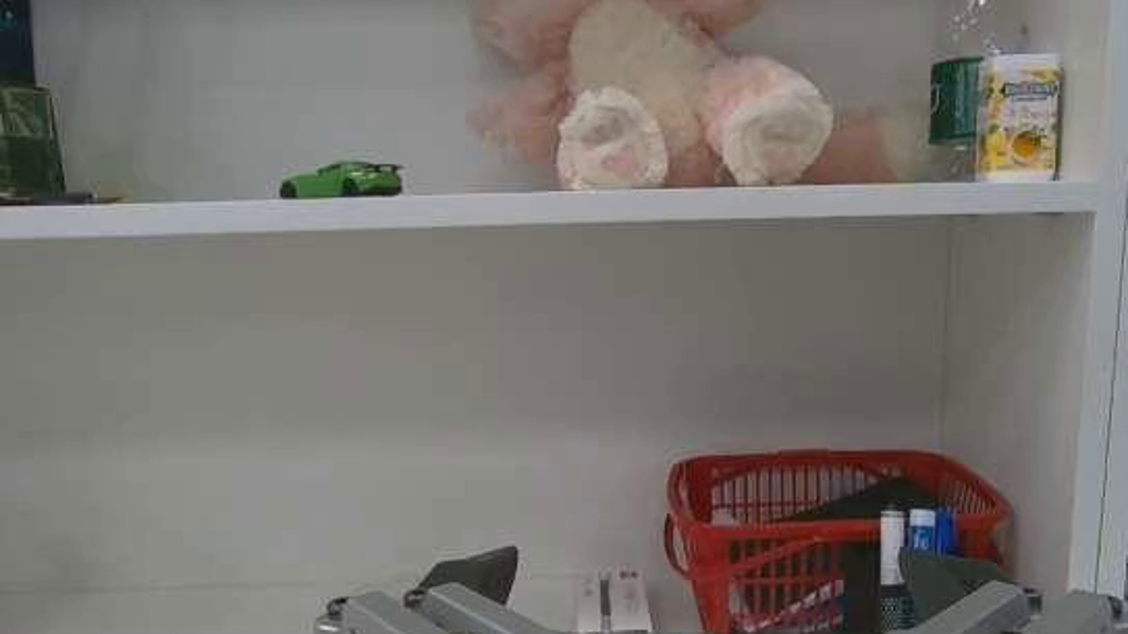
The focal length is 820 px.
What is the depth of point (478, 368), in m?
0.731
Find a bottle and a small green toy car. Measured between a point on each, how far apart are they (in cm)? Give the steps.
Bottle: pixel (981, 15), depth ≈ 55.6 cm
Small green toy car: pixel (343, 177), depth ≈ 51.0 cm
Offset in the image plane ≈ 43.5 cm
Depth offset = 55.6 − 51.0 = 4.6 cm
Total distance = √(offset in the image plane² + depth offset²) = √(43.5² + 4.6²) = 43.7 cm
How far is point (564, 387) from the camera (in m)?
0.736
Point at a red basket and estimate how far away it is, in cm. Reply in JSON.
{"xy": [763, 576], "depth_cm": 58.8}
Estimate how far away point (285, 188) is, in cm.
53.0
